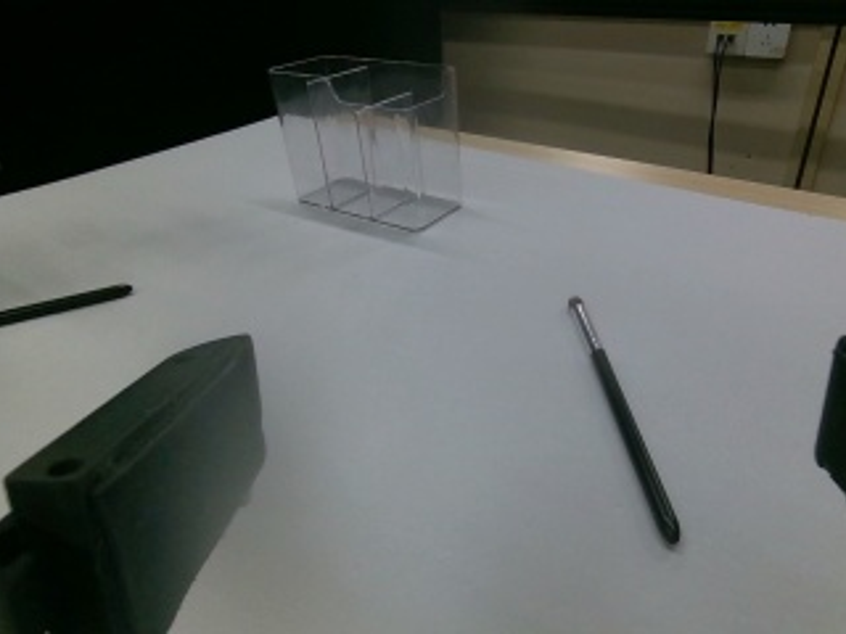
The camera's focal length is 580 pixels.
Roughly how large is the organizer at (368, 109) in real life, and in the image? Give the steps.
Physical size: about 12.0 cm
Opposite edges: (362, 60), (369, 218)
Size in the image = sqrt((369 - 362)^2 + (218 - 60)^2) = 158 px
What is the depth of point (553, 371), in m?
0.271
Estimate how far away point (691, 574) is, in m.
0.182
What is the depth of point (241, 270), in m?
0.367
